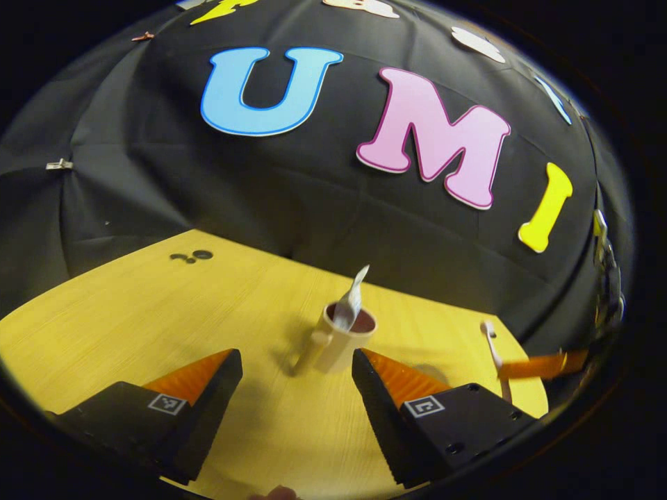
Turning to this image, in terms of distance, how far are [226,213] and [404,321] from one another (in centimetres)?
54.1

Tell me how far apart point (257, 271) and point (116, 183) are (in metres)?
0.540

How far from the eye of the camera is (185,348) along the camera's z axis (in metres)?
0.219

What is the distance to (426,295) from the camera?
1.949ft

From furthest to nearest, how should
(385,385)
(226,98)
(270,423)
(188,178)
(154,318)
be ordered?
(188,178) → (226,98) → (154,318) → (270,423) → (385,385)

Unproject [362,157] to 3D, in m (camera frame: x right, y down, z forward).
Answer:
(0.066, -0.220, 0.429)

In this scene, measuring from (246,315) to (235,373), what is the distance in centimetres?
23.7

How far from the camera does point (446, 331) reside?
466mm

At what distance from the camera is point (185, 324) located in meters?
0.259

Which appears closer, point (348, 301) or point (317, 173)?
point (348, 301)

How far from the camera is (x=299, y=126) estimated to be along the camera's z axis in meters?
0.403

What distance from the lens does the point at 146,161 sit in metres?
0.416

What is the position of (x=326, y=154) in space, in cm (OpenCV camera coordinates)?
(-0.9, -23.2, 43.6)

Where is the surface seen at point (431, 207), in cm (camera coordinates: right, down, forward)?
(23.0, -10.9, 47.3)

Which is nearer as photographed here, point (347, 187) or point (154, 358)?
point (154, 358)

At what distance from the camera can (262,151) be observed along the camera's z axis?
0.438 meters

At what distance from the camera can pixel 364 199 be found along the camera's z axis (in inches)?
19.06

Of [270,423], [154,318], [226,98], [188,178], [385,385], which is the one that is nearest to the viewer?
[385,385]

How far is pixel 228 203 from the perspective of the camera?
518mm

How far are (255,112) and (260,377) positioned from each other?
0.560 m

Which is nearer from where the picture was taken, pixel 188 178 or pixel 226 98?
pixel 226 98

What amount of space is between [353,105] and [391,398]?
0.515 metres

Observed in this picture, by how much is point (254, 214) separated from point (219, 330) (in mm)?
351
